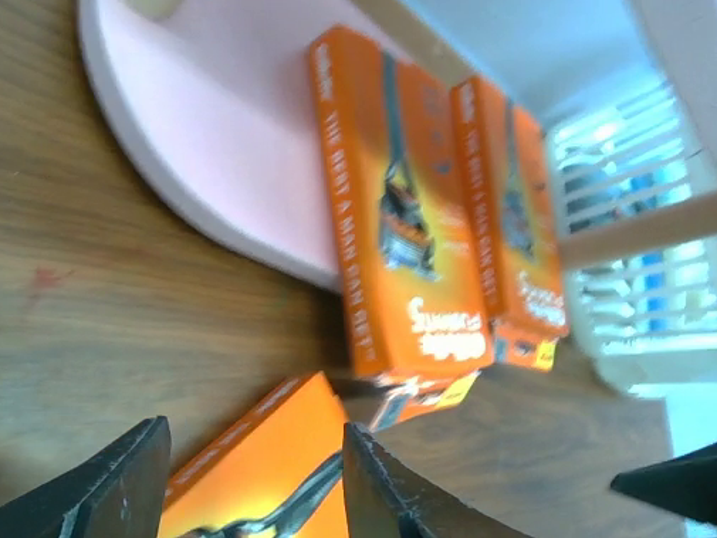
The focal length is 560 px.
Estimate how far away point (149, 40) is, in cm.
22.0
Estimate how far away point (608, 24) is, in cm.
48.5
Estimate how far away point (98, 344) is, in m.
0.21
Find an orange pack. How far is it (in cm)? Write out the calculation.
Position in the image: (497, 136)
Edges: (492, 84), (529, 366)
Size in the image = sqrt((529 - 492)**2 + (366 - 84)**2) = 284 px
Real size ~ 20.2 cm
Depth = focal length * real size / size in the image = 560 * 20.2 / 284 = 39.8 cm
